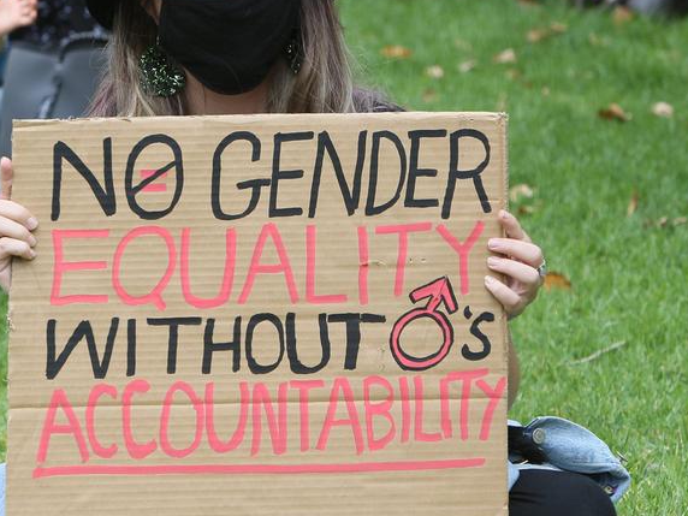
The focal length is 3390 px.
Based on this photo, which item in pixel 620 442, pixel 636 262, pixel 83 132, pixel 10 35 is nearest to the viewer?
pixel 83 132

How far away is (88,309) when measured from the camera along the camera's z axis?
546cm

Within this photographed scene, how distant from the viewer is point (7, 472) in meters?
5.42

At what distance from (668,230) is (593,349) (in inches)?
69.8

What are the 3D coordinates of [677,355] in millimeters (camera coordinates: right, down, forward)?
(861, 251, 8799)

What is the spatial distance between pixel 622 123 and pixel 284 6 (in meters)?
6.72

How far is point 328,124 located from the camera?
5.46m

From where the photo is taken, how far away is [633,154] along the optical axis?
1199cm

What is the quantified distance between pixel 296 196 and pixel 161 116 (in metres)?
0.54

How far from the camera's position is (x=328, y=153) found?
5.48 metres

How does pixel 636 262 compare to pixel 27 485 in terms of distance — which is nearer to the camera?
pixel 27 485

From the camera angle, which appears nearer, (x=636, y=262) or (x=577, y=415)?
(x=577, y=415)

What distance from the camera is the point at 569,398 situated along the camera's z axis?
8.44 m

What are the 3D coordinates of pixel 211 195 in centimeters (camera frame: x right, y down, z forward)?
(-21, -10, 546)

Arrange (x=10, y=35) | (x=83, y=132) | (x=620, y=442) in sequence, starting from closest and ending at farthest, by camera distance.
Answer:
(x=83, y=132) < (x=620, y=442) < (x=10, y=35)

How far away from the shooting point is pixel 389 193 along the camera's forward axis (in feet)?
17.9

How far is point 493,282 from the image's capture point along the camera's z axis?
5.41 meters

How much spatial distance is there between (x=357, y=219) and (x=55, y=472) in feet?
2.08

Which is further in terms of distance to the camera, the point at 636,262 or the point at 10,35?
the point at 10,35

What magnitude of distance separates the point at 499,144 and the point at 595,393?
3.06 metres

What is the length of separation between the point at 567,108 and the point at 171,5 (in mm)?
7013

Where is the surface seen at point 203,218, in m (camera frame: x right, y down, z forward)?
(-0.23, -0.06, 5.47)

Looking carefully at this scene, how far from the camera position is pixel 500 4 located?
638 inches
